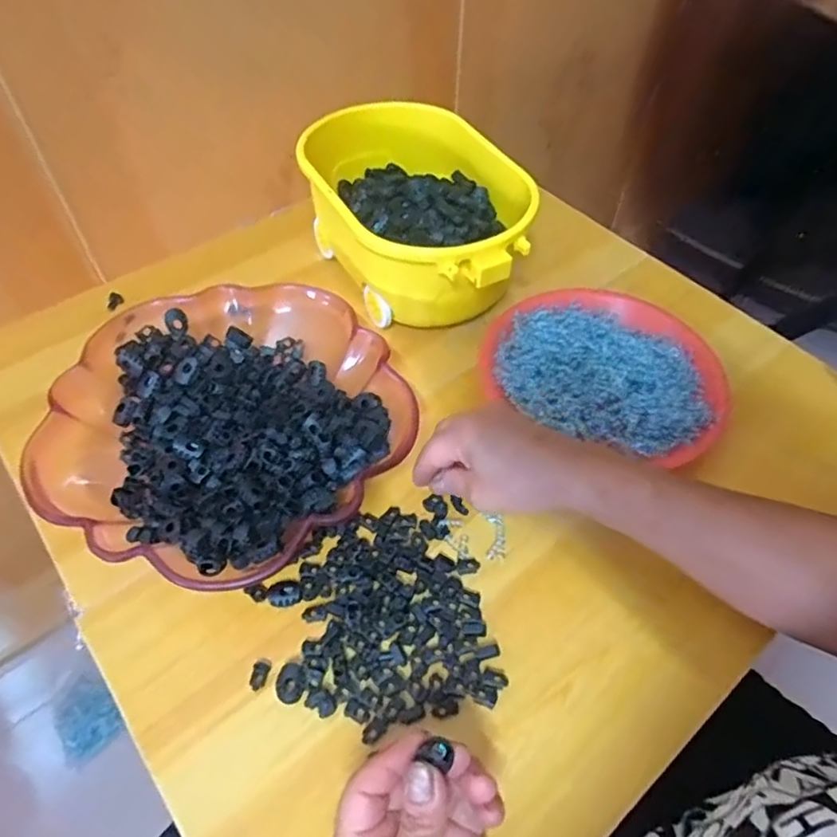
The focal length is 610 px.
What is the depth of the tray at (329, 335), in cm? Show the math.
Edge pixels: (27, 440), (416, 440)
True size ≈ 28.9 cm
Size in the image = 416 − 27 = 389 px
Depth = focal length × true size ÷ size in the image = 610 × 28.9 ÷ 389 = 45.3 cm
